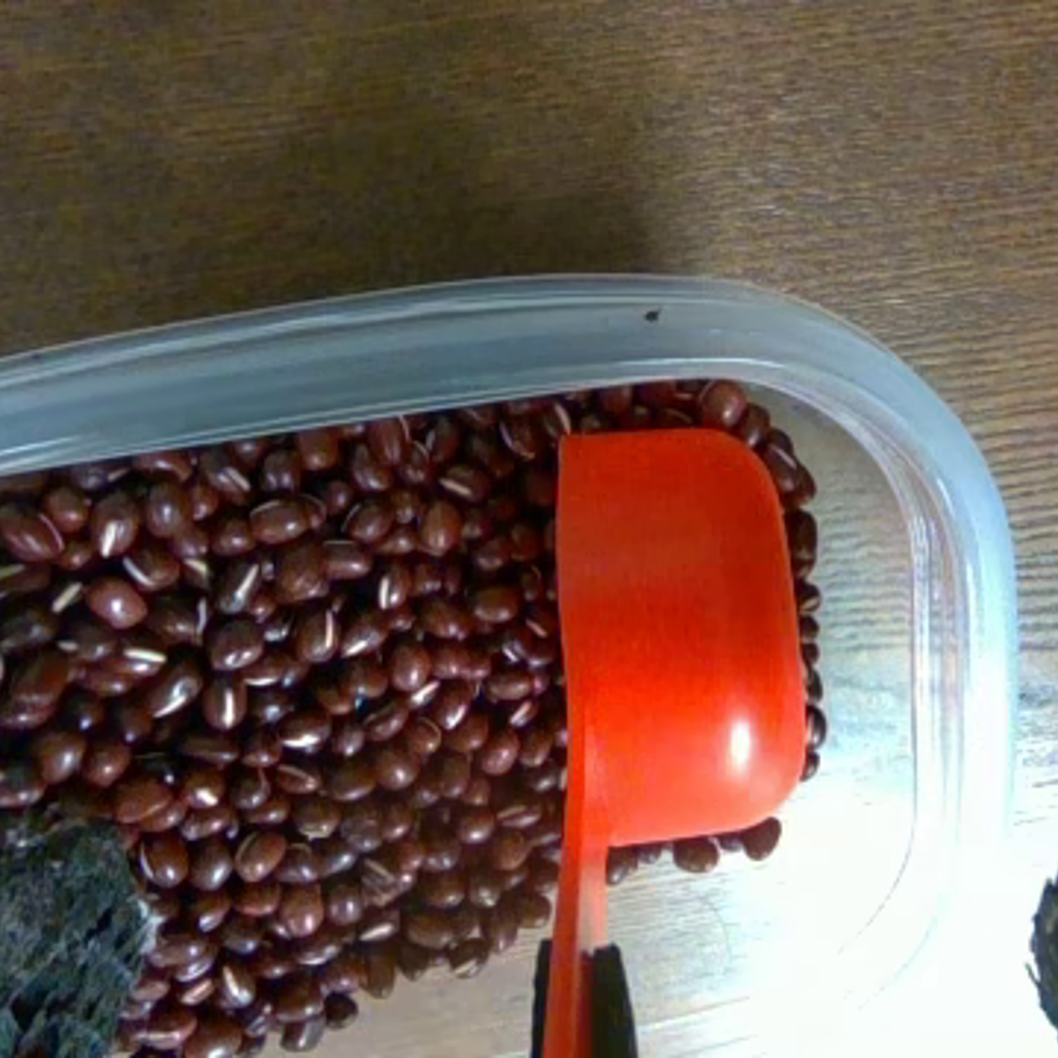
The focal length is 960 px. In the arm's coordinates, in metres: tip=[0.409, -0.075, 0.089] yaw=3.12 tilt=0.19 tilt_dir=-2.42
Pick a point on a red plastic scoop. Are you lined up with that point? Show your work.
Red plastic scoop: pixel (677, 606)
Where the gripper would land: (552, 662)
Offset right in the image ≈ 0.015 m
Offset up in the image ≈ 0.015 m
Image right, in the arm's axes = (cos(yaw), sin(yaw)) = (cos(3.12), sin(3.12)) = (-1.000, 0.022)
Image up, in the arm's axes = (-sin(yaw), cos(yaw)) = (-0.022, -1.000)
Move = offset right × image right + offset up × image up = 0.015 × (-1.000, 0.022) + 0.015 × (-0.022, -1.000) = (-0.015, -0.015) m
Goal = tip + move = (0.409, -0.075) + (-0.015, -0.015) = (0.394, -0.090) m
Distance to move = √((-0.015)² + (-0.015)²) = 0.021 m
Lined up (within 0.02 m)? 0.021 ≥ 0.02, so no
